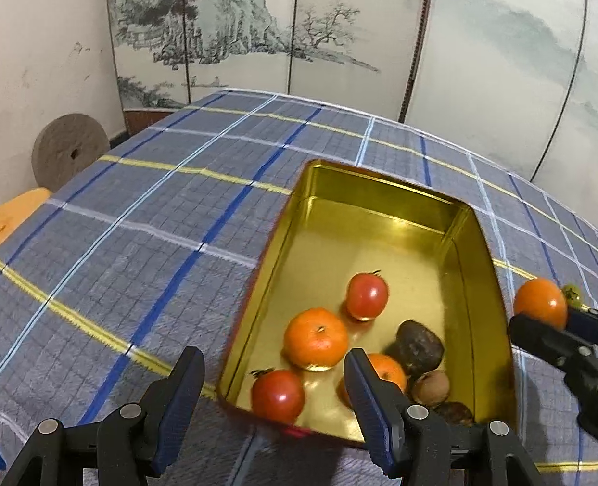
Input: For this image, is the grey round stone at pixel (67, 149) less than 2 meters away from the camera?
Output: Yep.
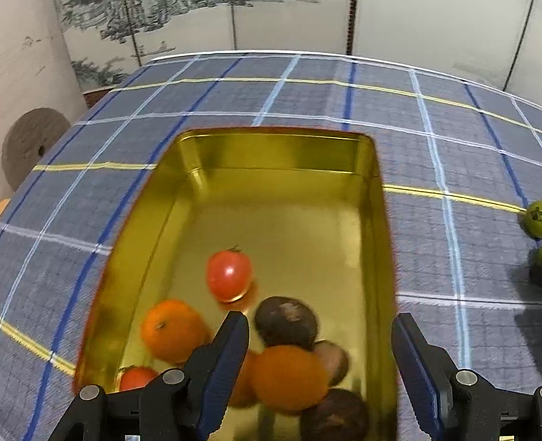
Input: For this image, is the red tomato at pixel (229, 274) less than 0.5 meters away from the camera?
Output: Yep.
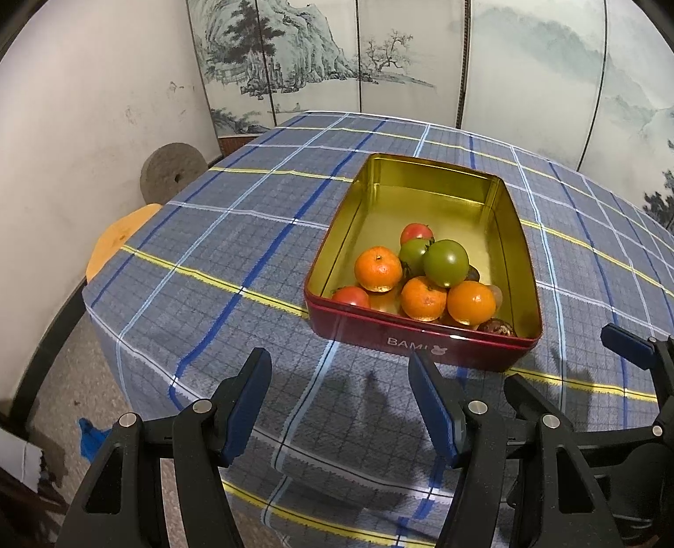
Input: For this image, is the table at pixel (232, 248) less than 0.2 meters away from the camera?
Output: Nope.
